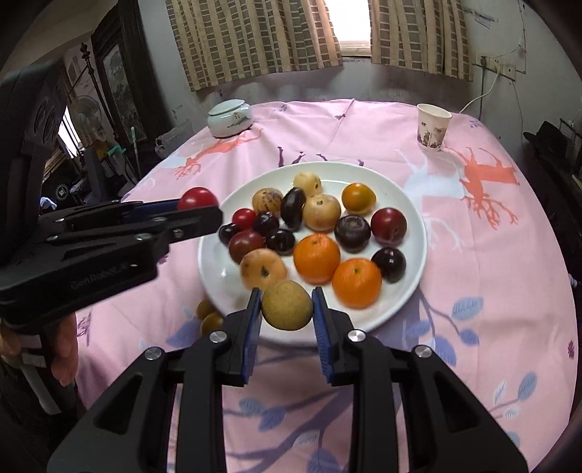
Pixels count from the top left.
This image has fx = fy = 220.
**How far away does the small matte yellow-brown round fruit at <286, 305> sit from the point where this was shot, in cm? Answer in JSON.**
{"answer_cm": 10.5}

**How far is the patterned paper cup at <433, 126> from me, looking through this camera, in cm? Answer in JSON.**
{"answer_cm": 31.0}

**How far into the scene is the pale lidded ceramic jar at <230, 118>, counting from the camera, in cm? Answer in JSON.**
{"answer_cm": 52.8}

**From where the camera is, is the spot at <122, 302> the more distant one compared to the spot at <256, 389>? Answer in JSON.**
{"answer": true}

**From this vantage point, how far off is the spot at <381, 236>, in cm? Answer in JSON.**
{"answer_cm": 22.0}

